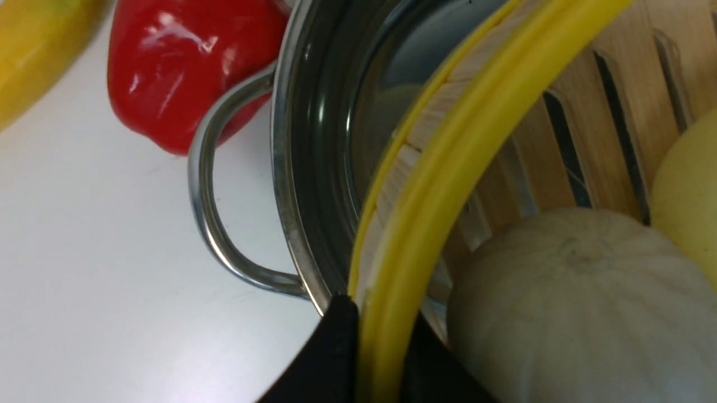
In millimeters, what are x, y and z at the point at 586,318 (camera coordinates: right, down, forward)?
(47, 23, 107)

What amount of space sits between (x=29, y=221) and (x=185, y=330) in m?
0.097

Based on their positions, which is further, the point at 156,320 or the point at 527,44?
the point at 156,320

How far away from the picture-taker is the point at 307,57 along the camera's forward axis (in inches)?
7.90

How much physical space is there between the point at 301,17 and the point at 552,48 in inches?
5.30

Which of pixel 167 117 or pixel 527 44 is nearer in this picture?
pixel 527 44

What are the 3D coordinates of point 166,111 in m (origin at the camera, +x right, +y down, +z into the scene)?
(-0.081, -0.040, 0.213)

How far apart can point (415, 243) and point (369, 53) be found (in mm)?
175

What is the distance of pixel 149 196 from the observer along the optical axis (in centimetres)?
27.0

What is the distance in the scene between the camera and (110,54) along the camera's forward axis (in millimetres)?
204

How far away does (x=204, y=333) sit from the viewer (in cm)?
27.9

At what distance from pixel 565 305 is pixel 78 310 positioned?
0.252m

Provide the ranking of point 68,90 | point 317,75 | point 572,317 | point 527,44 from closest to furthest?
point 527,44 → point 572,317 → point 317,75 → point 68,90

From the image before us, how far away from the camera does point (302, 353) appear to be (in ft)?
0.293

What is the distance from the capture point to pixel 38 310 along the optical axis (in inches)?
10.41

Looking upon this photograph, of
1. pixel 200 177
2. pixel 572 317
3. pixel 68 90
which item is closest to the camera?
pixel 572 317

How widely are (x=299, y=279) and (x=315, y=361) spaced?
12.3 centimetres

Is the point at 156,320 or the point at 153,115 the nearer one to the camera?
the point at 153,115

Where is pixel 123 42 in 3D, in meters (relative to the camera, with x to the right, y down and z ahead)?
(-0.093, -0.065, 0.200)

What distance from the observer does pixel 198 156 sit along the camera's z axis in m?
0.187

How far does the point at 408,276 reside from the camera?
0.086m

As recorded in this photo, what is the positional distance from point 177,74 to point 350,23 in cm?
7.5

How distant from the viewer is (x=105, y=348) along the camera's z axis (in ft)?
0.890
